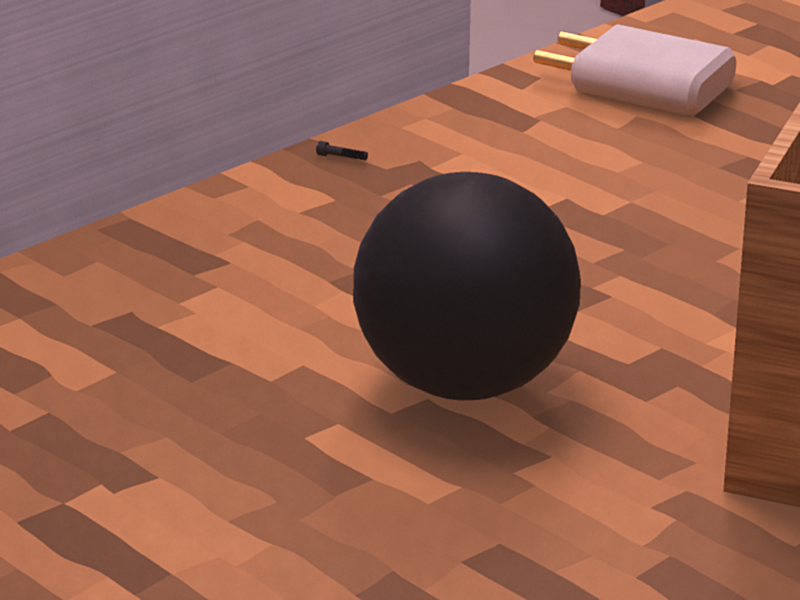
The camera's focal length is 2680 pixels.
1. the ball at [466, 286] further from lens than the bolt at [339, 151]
No.
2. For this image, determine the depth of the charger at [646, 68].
About 87.9 cm.
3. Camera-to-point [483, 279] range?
About 67.7 cm.
